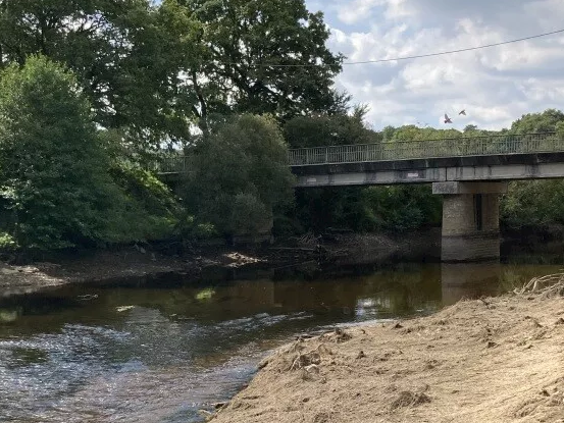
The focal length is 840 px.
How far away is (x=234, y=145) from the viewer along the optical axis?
57.4 meters

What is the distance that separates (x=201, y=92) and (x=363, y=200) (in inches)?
652

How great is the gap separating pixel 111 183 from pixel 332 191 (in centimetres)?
2531

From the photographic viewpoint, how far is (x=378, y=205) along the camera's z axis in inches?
3013

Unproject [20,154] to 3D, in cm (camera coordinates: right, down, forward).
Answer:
(-1448, -315, 4646)

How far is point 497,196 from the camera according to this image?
6710 cm

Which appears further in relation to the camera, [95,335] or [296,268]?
[296,268]

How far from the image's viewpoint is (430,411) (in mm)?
12547

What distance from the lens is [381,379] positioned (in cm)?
1524

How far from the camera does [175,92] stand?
6161 centimetres

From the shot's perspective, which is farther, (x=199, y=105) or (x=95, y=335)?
(x=199, y=105)

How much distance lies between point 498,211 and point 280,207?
701 inches

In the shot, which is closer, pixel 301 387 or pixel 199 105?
pixel 301 387

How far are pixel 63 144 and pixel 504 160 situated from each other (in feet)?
97.1

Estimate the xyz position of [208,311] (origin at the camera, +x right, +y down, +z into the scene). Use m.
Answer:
(-2.81, 3.82, 31.90)

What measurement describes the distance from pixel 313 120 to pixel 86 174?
2615cm

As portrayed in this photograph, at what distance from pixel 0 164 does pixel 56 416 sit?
33828mm

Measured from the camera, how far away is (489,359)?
1678 cm

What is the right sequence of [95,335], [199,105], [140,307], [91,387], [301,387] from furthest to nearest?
[199,105]
[140,307]
[95,335]
[91,387]
[301,387]

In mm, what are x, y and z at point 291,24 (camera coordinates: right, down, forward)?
(634, -15429, 73244)

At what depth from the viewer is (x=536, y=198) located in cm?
7721

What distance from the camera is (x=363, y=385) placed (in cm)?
1480

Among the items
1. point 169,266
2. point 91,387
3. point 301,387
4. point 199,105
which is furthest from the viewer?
point 199,105
